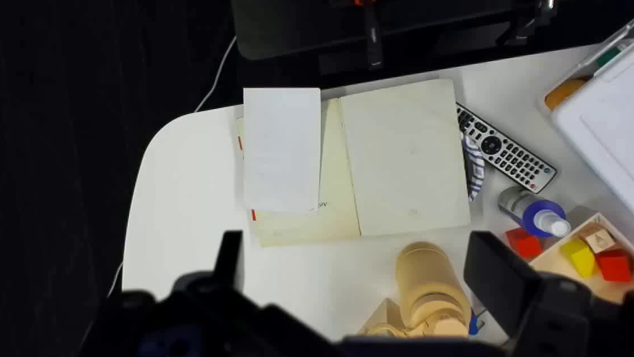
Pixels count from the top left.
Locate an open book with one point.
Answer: column 409, row 157
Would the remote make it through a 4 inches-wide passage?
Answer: yes
